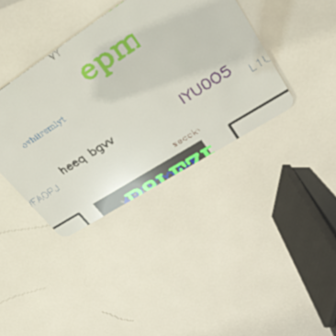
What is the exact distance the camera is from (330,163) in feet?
0.555

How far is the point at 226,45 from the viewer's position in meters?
0.144

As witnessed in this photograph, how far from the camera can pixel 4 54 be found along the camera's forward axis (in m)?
0.138

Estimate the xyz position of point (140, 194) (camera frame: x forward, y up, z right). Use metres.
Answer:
(0.166, -0.008, -0.009)

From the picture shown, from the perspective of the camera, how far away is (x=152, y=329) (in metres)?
0.200

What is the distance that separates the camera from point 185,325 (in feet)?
0.657

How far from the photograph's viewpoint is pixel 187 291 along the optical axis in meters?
0.191

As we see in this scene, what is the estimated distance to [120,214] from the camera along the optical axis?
6.72 inches

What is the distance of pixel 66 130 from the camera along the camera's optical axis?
0.152 metres

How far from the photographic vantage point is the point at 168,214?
0.173 meters
